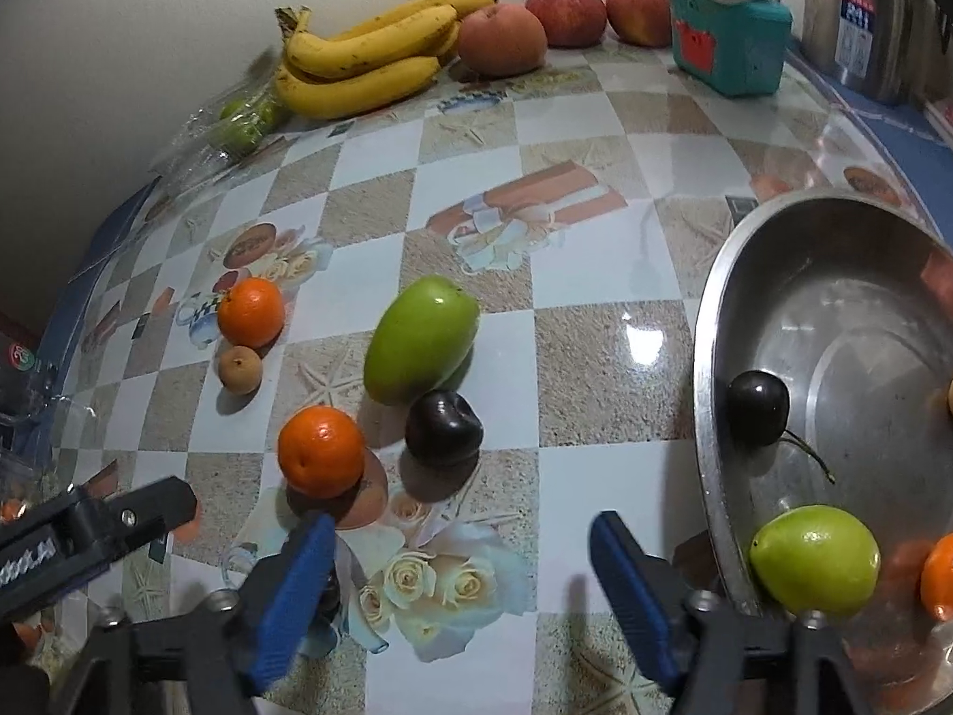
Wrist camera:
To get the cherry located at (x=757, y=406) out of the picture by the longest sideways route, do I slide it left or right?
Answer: Left.
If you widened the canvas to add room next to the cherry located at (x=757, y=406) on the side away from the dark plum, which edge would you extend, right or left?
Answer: Right.
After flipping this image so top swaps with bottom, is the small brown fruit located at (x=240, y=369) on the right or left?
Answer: Left.
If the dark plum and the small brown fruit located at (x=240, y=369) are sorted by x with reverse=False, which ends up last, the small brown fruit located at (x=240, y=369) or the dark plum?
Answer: The dark plum.
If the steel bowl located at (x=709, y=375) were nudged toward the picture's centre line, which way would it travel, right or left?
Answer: Left.
